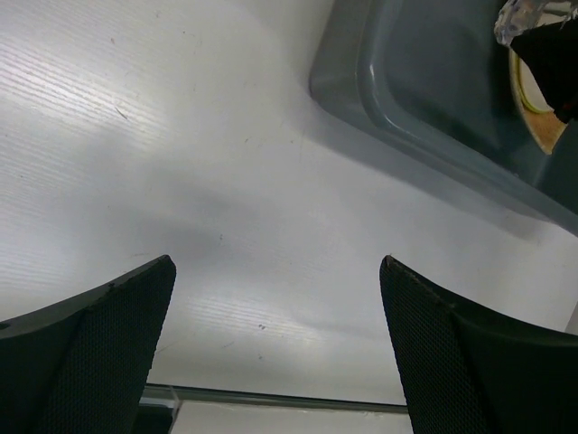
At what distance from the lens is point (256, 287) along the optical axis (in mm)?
396

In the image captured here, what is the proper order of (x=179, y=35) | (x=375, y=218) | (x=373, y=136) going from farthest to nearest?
(x=375, y=218)
(x=373, y=136)
(x=179, y=35)

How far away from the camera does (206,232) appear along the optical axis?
1.169ft

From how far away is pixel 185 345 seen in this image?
0.373 meters

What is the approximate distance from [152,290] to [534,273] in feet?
2.384

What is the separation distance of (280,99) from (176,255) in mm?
187

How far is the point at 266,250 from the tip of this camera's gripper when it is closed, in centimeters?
24.3

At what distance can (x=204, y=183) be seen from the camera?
345 mm

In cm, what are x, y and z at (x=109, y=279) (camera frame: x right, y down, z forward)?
(-16.5, 5.5, 32.5)

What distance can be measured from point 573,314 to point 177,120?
0.882 meters

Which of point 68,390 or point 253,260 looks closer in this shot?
point 68,390

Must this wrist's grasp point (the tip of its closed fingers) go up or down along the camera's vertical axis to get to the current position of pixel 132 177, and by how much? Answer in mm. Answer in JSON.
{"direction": "up", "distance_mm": 55}

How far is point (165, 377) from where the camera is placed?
1.217ft

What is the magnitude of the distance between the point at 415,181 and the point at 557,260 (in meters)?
0.429

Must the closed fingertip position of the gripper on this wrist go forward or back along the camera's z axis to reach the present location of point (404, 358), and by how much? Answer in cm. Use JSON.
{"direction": "back", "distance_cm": 3.4}

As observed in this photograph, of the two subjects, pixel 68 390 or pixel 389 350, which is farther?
pixel 389 350

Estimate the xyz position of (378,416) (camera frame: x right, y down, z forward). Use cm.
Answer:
(13.5, 29.5, 52.9)

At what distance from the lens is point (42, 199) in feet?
0.946

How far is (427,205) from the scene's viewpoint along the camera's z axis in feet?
1.592

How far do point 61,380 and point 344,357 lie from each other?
44.9 cm

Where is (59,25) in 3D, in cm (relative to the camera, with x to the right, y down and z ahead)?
(-17.6, -14.9, 26.9)

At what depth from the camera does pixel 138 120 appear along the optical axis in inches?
12.09

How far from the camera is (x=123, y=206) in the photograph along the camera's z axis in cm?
31.7

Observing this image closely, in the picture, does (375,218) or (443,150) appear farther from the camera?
(375,218)

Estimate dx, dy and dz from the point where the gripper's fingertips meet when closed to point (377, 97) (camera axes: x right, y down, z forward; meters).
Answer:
(0.066, -0.100, 0.090)

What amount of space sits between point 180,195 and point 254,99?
0.389ft

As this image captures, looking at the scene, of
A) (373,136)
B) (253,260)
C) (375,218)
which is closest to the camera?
(253,260)
